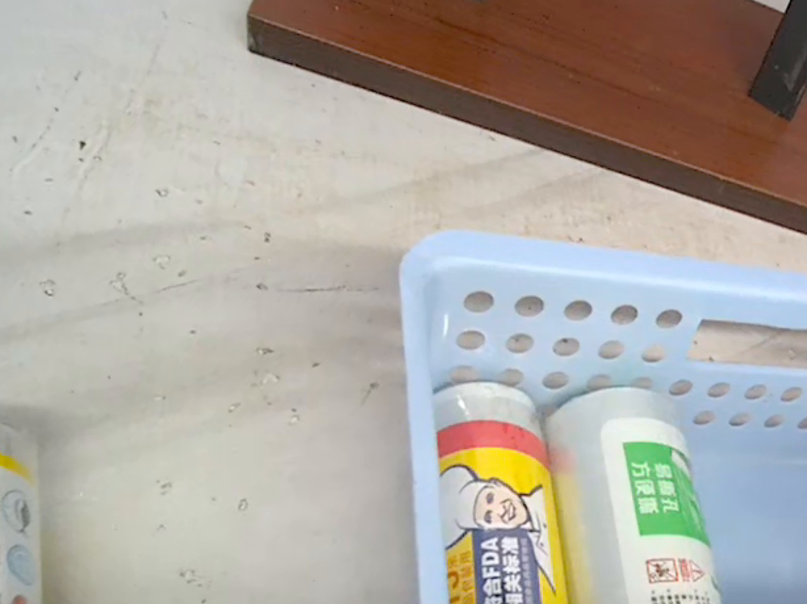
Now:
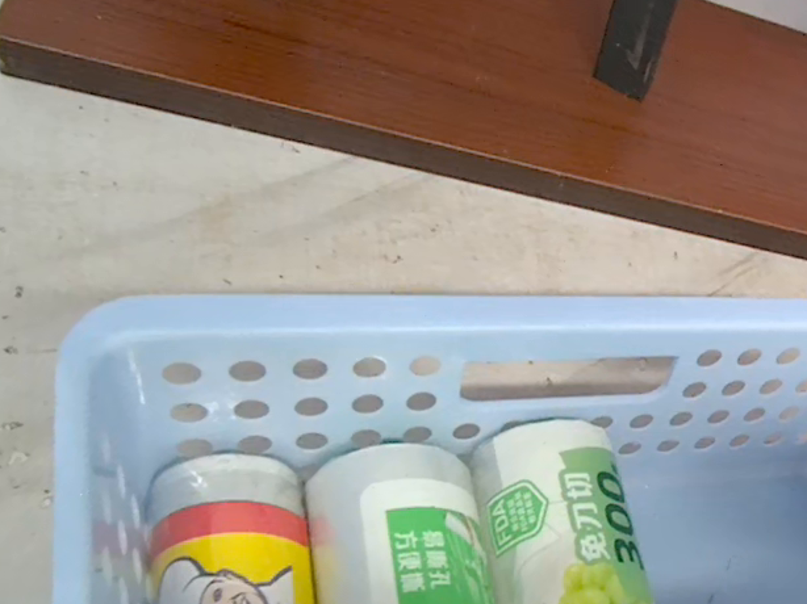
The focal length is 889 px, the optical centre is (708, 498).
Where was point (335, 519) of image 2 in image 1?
[575, 449]
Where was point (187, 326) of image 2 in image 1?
[493, 258]
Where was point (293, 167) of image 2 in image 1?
[491, 152]
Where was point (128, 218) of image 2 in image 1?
[355, 183]
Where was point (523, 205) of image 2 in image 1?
[686, 204]
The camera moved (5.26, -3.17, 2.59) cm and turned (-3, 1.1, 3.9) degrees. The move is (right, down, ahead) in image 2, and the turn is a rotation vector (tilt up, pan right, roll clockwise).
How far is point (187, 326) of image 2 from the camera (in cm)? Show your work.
In image 1: (493, 258)
Lens distortion: small, but non-square pixels can throw off triangulation
Depth by eye ≈ 21.5 cm
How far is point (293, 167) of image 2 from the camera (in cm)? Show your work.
In image 1: (491, 152)
Lens distortion: small, but non-square pixels can throw off triangulation
Depth by eye ≈ 35.3 cm
